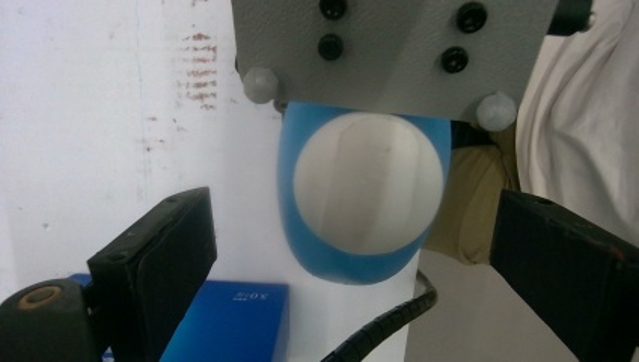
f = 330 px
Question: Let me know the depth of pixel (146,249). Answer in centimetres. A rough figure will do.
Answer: 7 cm

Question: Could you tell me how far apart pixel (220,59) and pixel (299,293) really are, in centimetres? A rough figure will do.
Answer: 26 cm

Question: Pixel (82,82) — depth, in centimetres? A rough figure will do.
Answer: 33 cm

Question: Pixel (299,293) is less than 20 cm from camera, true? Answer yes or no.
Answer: no

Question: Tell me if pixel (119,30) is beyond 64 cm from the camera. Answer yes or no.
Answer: no

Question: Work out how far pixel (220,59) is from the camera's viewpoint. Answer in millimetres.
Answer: 319 mm

